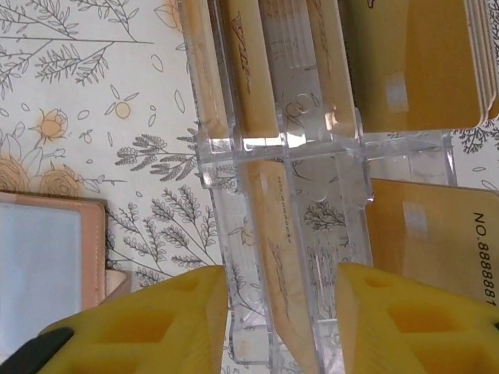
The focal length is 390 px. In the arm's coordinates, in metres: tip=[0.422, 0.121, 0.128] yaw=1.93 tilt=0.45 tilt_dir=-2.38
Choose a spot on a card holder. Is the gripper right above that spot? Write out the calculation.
Card holder: at (28, 251)
Going straight down, the gripper lands at: (303, 232)
Gap right in the image ≈ -0.171 m
Gap up in the image ≈ -0.035 m
Image right, in the arm's axes = (cos(yaw), sin(yaw)) = (cos(1.93), sin(1.93)) = (-0.352, 0.936)
Image up, in the arm's axes = (-sin(yaw), cos(yaw)) = (-0.936, -0.352)
Move = gap right × image right + gap up × image up = -0.171 × (-0.352, 0.936) + (-0.035) × (-0.936, -0.352) = (0.093, -0.148) m
New position = tip + move = (0.422, 0.121) + (0.093, -0.148) = (0.515, -0.027) m
Distance to move = √(0.093² + (-0.148)²) = 0.175 m
Lined up (within 0.02 m)? 0.175 ≥ 0.02, so no
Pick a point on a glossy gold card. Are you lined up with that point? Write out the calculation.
Glossy gold card: at (441, 236)
Going straight down, the gripper lands at: (303, 232)
Gap right in the image ≈ 0.040 m
Gap up in the image ≈ 0.007 m
Image right, in the arm's axes = (cos(yaw), sin(yaw)) = (cos(1.93), sin(1.93)) = (-0.352, 0.936)
Image up, in the arm's axes = (-sin(yaw), cos(yaw)) = (-0.936, -0.352)
Move = gap right × image right + gap up × image up = 0.040 × (-0.352, 0.936) + 0.007 × (-0.936, -0.352) = (-0.021, 0.035) m
New position = tip + move = (0.422, 0.121) + (-0.021, 0.035) = (0.401, 0.156) m
Distance to move = √((-0.021)² + 0.035²) = 0.041 m
Lined up (within 0.02 m)? 0.041 ≥ 0.02, so no
